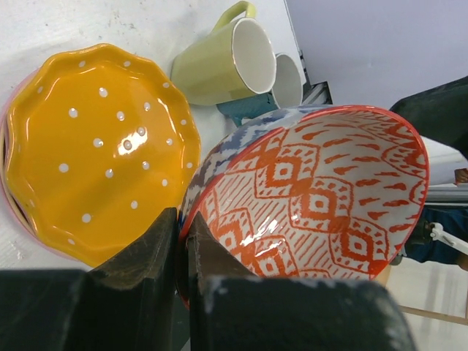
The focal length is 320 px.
By how much, and which way, is the blue-white patterned bowl at 319,190 off to the side of the gripper?
(1) left 7 centimetres
(2) right 7 centimetres
2
How big is the gap between the gripper tips and the pale-yellow mug at 224,61?
(1) 46 centimetres
(2) 23 centimetres
2
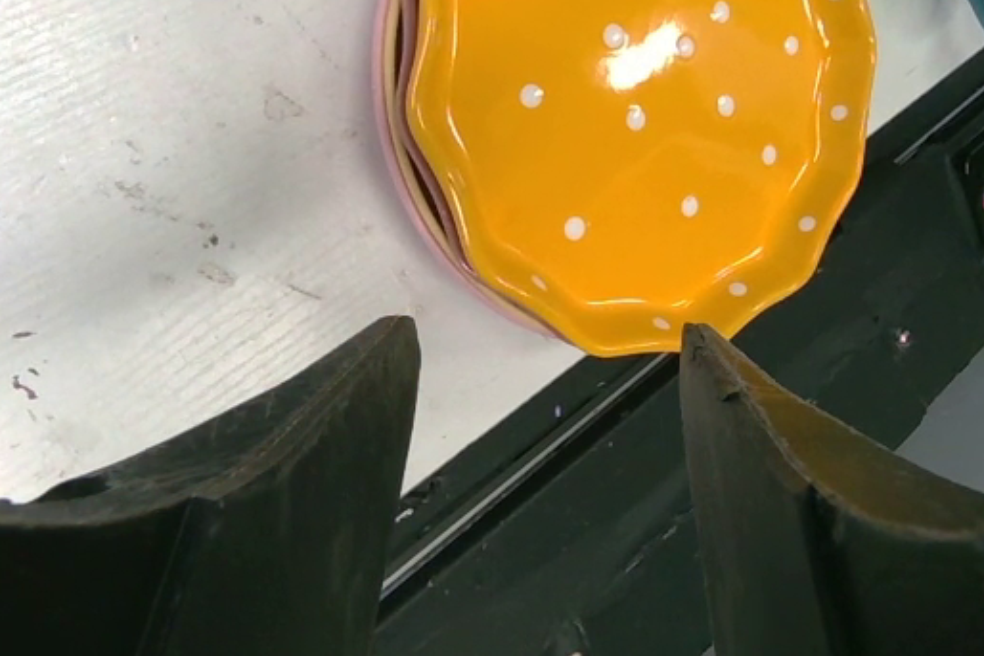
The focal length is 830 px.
How big is the gap between the gripper tips and the orange dotted plate at 638,60?
(1) 23 centimetres
(2) 16 centimetres
2
